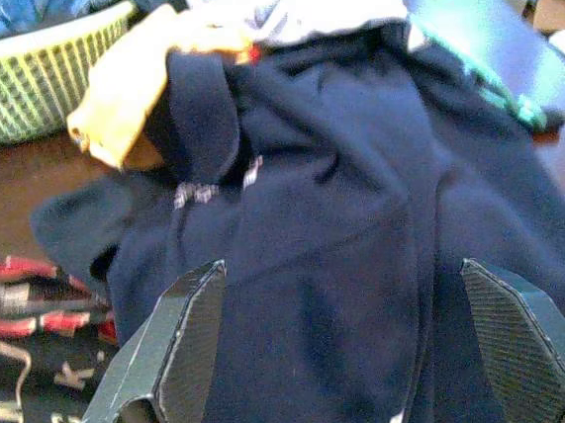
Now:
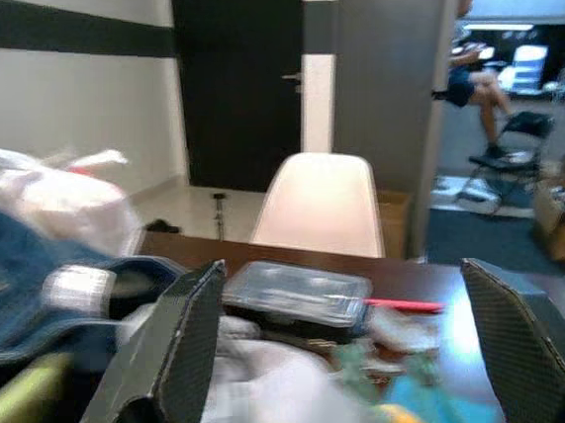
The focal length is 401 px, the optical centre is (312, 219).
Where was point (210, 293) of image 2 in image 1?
on the gripper
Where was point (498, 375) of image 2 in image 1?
on the gripper
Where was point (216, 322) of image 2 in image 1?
on the gripper
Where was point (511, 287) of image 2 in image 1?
on the gripper
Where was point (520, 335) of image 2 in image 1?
on the gripper
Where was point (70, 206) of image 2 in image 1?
out of view
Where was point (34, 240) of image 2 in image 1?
out of view
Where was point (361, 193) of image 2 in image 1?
out of view
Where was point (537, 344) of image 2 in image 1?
on the gripper
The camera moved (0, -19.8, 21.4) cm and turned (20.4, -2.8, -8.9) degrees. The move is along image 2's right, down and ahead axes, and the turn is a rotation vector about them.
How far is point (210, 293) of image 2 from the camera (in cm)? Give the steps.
In image 1: it moves with the camera, so can't triangulate
Depth ~ 9.5 cm
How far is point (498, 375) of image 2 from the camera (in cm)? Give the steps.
In image 1: it moves with the camera, so can't triangulate
Depth ~ 9.1 cm
